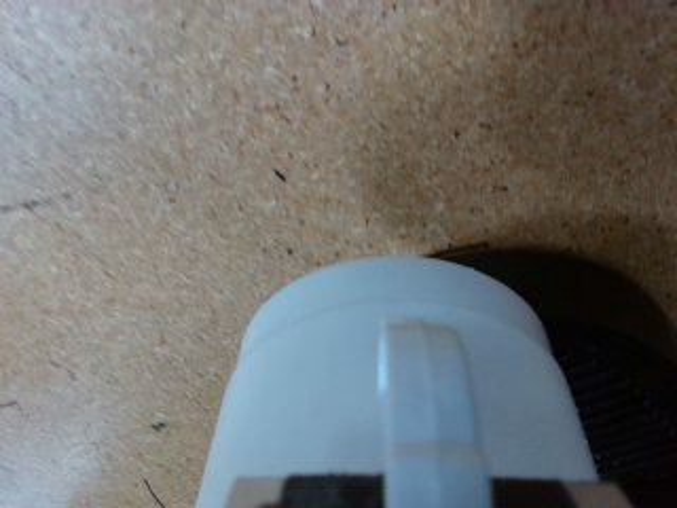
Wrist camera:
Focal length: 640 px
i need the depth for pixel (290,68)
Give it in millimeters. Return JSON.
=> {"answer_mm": 169}
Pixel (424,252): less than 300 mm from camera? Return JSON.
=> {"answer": true}
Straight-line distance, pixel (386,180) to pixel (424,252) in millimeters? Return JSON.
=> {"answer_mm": 30}
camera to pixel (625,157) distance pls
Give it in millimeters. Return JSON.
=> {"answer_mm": 177}
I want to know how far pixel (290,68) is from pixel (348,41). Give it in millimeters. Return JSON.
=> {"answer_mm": 17}
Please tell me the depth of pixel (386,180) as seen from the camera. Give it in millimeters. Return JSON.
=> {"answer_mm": 189}
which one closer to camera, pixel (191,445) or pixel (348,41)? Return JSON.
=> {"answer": "pixel (348,41)"}
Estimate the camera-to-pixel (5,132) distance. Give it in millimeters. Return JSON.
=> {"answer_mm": 192}
